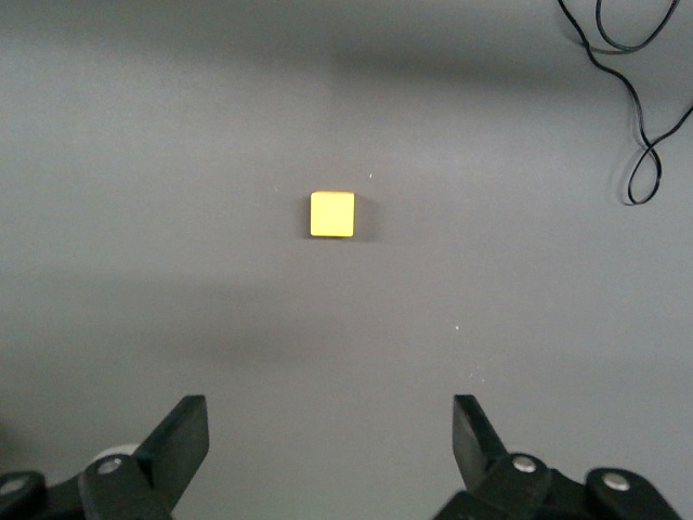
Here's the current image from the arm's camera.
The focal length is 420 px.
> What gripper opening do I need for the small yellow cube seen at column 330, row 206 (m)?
0.050 m.
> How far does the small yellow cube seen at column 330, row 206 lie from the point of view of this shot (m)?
0.495 m.
